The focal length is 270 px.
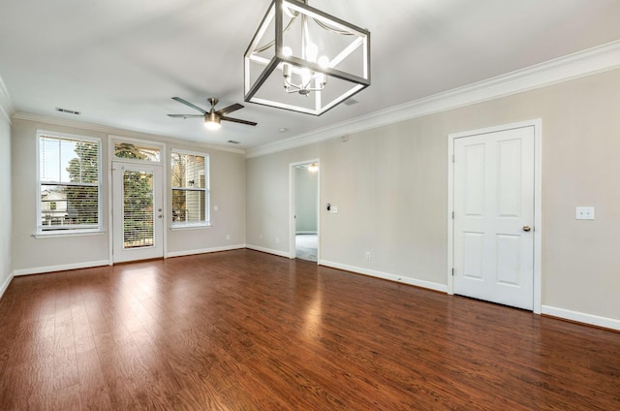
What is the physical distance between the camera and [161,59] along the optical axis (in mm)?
2721

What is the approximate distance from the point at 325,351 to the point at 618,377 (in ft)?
6.81

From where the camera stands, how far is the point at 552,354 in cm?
217

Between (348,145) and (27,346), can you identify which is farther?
(348,145)

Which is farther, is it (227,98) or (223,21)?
(227,98)

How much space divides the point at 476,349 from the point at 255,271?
11.4ft

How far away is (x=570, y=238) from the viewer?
2773 mm

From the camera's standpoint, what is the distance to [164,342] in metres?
2.36

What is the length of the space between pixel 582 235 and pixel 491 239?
788 mm

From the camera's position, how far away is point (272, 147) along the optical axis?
6.43 meters

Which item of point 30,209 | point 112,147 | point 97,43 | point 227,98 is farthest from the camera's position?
point 112,147

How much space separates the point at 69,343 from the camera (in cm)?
235

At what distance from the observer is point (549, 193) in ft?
9.46

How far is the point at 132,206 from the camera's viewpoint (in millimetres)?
5469

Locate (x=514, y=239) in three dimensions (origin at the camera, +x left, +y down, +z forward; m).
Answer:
(-2.37, 0.40, 3.11)

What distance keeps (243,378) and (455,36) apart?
3228 millimetres

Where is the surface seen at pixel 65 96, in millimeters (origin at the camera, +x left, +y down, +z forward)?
(3320, -1479, 3639)

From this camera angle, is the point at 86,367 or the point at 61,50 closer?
the point at 86,367

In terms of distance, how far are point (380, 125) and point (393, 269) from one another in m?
2.30

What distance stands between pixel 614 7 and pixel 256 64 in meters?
2.96

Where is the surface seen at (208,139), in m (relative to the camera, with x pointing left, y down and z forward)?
(2.27, -1.49, 6.00)

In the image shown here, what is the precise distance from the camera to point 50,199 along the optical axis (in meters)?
4.69

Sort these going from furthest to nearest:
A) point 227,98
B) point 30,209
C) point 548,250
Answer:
point 30,209, point 227,98, point 548,250
